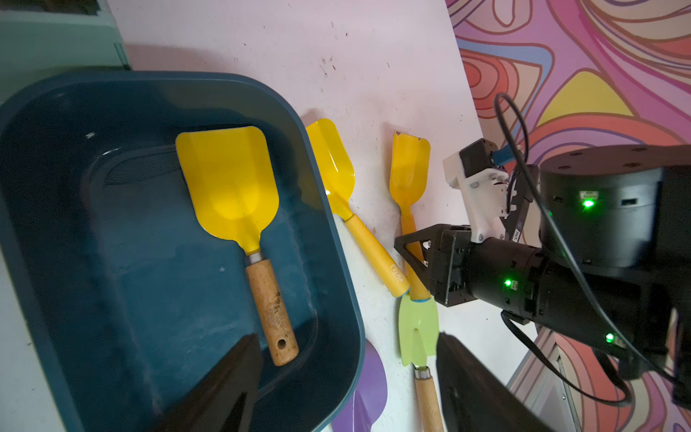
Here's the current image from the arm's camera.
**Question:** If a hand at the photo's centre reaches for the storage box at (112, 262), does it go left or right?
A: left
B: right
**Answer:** A

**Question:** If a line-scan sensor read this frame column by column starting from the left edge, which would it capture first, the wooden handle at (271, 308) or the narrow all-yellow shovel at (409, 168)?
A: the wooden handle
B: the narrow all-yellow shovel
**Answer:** A

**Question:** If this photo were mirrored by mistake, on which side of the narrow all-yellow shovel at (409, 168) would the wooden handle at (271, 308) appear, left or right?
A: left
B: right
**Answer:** B

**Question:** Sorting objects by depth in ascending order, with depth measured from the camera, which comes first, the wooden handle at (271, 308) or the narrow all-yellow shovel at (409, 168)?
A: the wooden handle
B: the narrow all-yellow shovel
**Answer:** A

